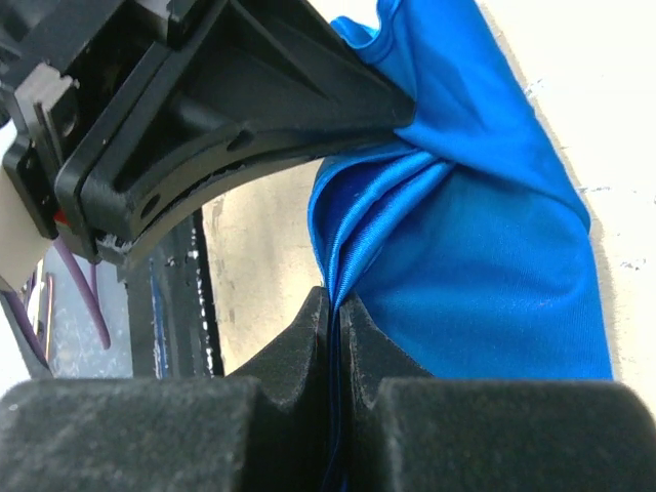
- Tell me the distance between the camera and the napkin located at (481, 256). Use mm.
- Close to 151 mm.
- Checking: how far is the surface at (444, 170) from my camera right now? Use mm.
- The depth is 156 mm.
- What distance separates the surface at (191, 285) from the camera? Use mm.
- Somewhere near 317 mm.
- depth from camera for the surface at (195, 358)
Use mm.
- Around 302 mm.
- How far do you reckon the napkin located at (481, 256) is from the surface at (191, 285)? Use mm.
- It comes to 224 mm.
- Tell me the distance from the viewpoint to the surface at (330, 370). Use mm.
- About 97 mm from the camera.
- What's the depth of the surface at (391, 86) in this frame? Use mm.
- It's 165 mm away.
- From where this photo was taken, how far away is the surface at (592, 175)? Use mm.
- The surface at (592, 175) sits about 142 mm away.
